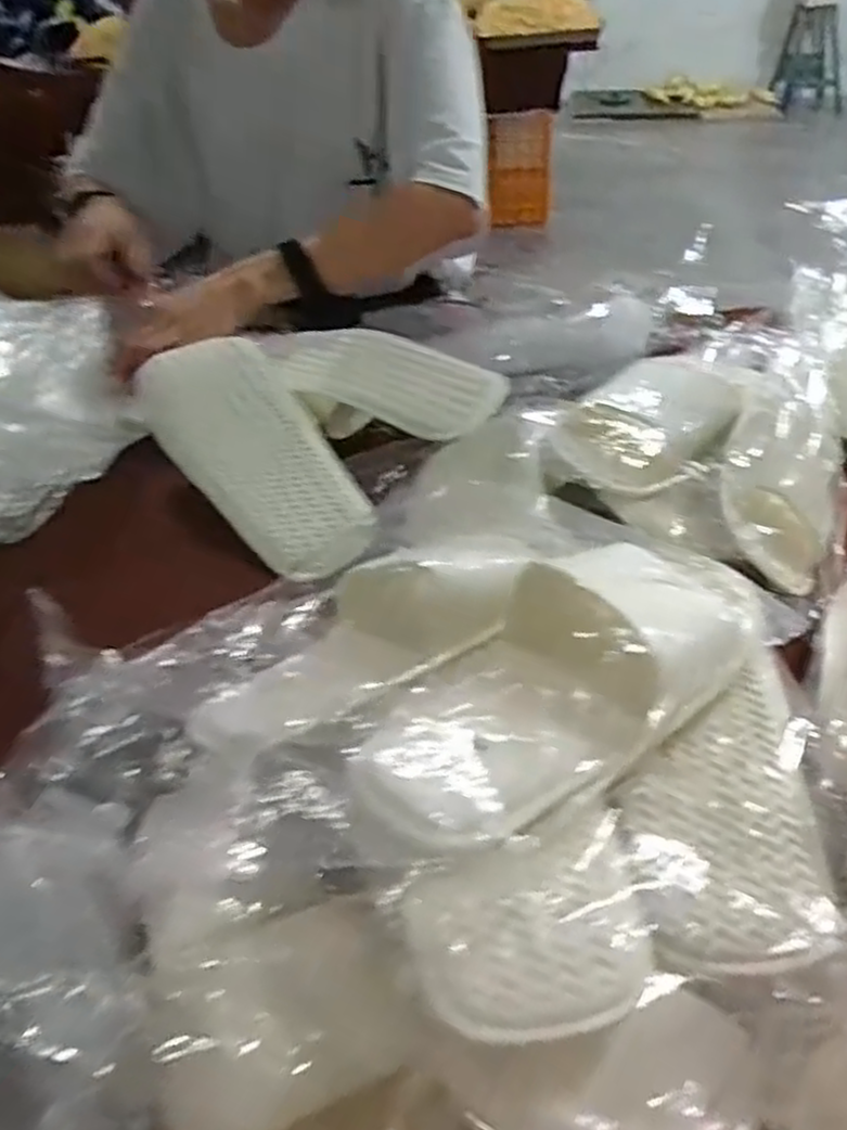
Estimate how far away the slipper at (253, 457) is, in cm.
66.5
